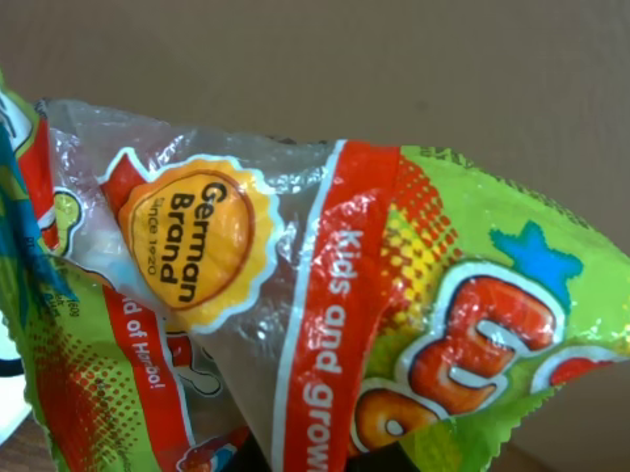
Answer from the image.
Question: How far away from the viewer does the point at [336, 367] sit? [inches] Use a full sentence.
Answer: From the lens, the point at [336, 367] is about 2.4 in away.

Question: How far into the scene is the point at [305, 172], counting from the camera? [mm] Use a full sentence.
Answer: The distance from the camera to the point at [305, 172] is 67 mm.

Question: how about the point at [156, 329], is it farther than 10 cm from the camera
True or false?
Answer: False

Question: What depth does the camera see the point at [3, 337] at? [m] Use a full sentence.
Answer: From the lens, the point at [3, 337] is about 0.173 m away.

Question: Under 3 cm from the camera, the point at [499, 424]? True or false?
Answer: False

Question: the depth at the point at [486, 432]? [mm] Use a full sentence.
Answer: Looking through the camera, the point at [486, 432] is about 85 mm away.

